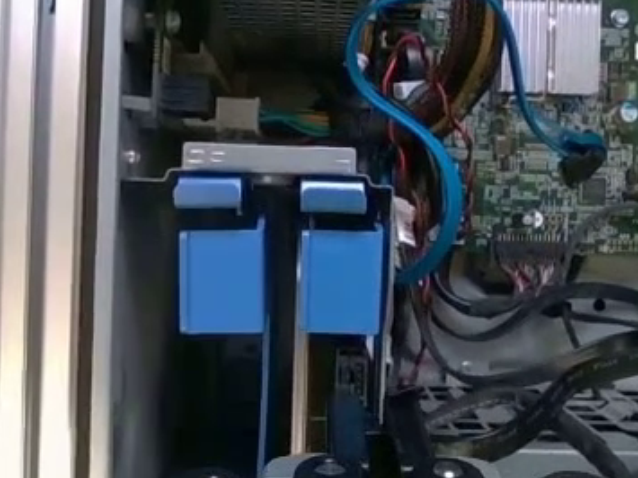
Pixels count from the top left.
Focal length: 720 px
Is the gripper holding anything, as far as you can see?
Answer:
The gripper is only partly visible at the bottom edge, and it isn't clear whether it is holding anything.
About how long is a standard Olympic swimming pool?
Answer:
50 metres
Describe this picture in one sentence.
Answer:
An open computer case is seen from above, with two blue plastic pieces in a dark bay on the left, and cables and a green circuit board on the right.
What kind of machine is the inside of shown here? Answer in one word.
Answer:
Computer
I'm trying to figure out if the spot at (18, 327) or the blue carrier frames at (281, 272) is closer to the camera. Which?
Answer:
blue carrier frames at (281, 272)
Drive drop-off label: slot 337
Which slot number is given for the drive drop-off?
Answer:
The drive drop-off is slot 337.
